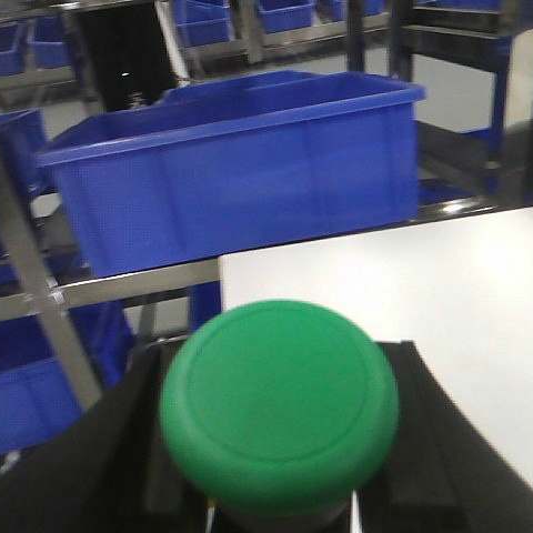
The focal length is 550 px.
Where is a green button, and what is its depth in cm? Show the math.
Position in the image: (278, 399)
Endpoints: (189, 337), (366, 483)
Size in the image = sqrt((366 - 189)**2 + (483 - 337)**2) = 229 px
Physical size ~ 3.5 cm
Depth = focal length * physical size / size in the image = 550 * 3.5 / 229 = 8.4 cm
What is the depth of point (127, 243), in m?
0.694
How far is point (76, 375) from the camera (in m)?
0.792
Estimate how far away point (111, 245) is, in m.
0.693
